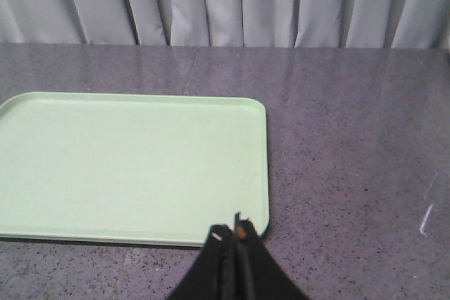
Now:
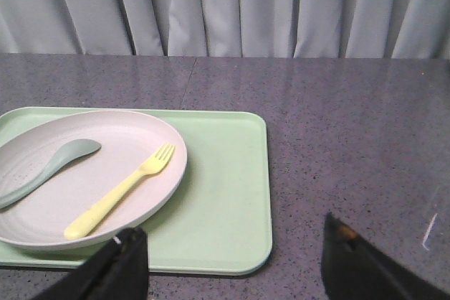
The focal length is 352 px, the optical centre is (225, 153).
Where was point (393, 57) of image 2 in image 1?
[392, 47]
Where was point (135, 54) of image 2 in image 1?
[138, 44]
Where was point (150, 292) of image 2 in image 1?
[154, 262]
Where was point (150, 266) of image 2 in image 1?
[155, 238]
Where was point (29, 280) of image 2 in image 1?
[38, 252]
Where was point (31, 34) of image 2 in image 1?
[36, 24]
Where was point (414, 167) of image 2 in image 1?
[411, 150]
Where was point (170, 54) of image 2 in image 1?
[172, 44]
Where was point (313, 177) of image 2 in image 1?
[312, 159]
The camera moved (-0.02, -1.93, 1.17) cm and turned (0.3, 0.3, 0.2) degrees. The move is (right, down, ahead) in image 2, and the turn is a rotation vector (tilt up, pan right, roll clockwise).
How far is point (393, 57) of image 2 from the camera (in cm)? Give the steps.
In image 1: (392, 47)
Lens distortion: small
With the camera's turn undone = (392, 47) rotated by (-0.3, -0.3, -0.2) degrees = (389, 49)
Disparity in y = 49 − 57 = -8 px, too small to triangulate
Estimated depth ≈ 68.7 cm
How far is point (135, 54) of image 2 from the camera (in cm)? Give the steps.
In image 1: (138, 44)
Lens distortion: small
With the camera's turn undone = (138, 44) rotated by (-0.3, -0.3, -0.2) degrees = (136, 46)
Disparity in y = 46 − 54 = -8 px, too small to triangulate
Estimated depth ≈ 72.1 cm
